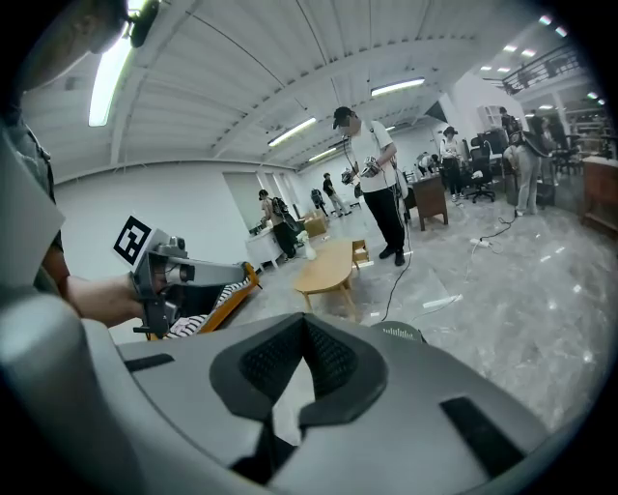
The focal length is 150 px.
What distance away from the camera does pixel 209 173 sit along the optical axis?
2.599 meters

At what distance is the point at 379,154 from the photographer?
1190 mm

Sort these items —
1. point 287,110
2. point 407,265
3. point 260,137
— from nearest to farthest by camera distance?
point 407,265 → point 287,110 → point 260,137

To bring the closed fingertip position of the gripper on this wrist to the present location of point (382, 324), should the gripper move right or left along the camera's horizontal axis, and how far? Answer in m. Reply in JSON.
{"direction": "right", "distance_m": 0.429}

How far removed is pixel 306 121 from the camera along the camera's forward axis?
8.094ft

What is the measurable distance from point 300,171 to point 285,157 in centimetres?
85.8

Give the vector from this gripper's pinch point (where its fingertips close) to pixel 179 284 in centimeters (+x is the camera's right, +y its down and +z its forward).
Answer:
(-16.3, 0.2, 4.9)

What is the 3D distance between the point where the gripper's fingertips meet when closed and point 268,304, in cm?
203.9

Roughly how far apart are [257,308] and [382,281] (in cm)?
165.0

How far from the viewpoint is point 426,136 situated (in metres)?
3.797

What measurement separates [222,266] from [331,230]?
408.6 centimetres

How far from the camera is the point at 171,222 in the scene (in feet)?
5.844

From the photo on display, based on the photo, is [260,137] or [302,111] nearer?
[302,111]

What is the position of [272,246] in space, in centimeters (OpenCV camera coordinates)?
(-74.6, 5.6, 317.8)

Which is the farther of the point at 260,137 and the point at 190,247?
the point at 260,137

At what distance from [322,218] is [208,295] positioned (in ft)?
13.890

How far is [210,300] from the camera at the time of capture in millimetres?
190

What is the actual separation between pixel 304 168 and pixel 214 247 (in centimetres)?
439.1

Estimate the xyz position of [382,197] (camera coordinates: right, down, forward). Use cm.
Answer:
(79.2, -47.6, 138.6)

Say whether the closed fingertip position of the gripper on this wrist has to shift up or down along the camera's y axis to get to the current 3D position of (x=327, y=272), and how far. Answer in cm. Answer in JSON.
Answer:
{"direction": "down", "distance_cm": 17.9}

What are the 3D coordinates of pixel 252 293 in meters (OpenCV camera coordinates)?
(-0.947, 0.875, 2.408)

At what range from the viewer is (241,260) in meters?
2.915

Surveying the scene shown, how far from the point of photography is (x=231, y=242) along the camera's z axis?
9.138 ft

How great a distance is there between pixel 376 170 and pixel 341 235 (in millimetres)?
2304

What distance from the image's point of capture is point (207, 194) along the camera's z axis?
2.492m

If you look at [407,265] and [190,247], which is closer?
[407,265]

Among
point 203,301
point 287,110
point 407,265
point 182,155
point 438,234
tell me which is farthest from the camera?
point 287,110
